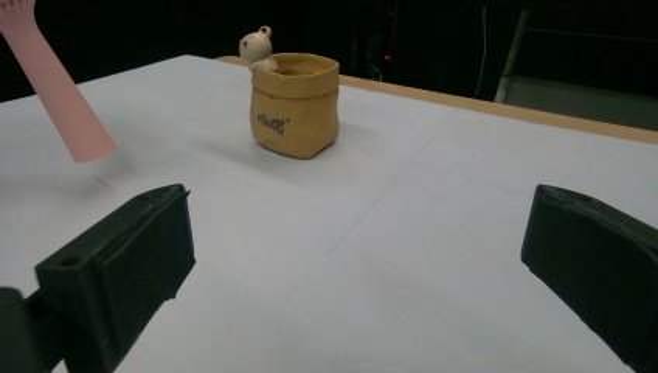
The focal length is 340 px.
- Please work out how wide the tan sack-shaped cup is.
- 0.076 m
